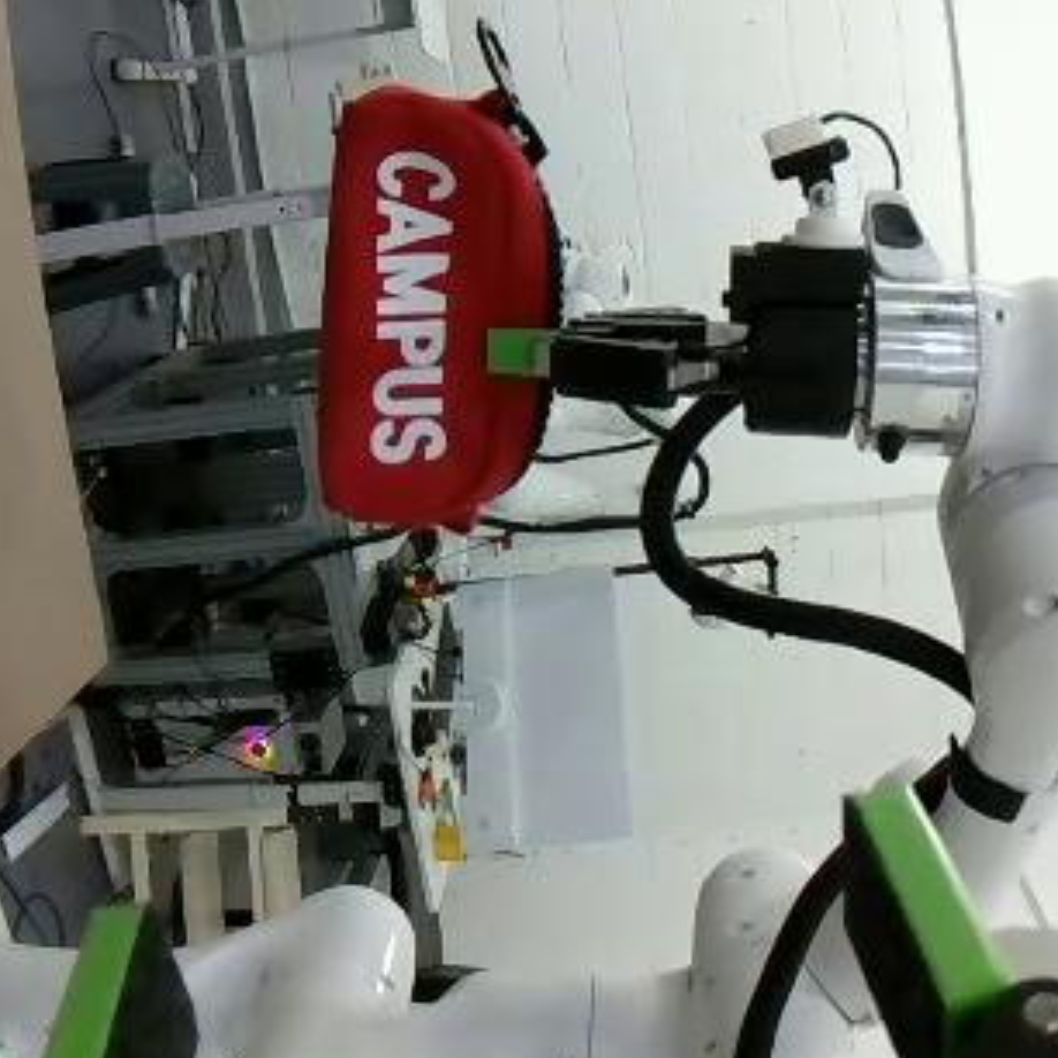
width of the held pouch @ (430, 305)? -> about 4.3 inches
I want to know how far the held pouch @ (430, 305) is from the camera. -> about 22.8 inches
If you measured the held pouch @ (430, 305) with a tape, what would you get along its longest side? -> about 8.1 inches
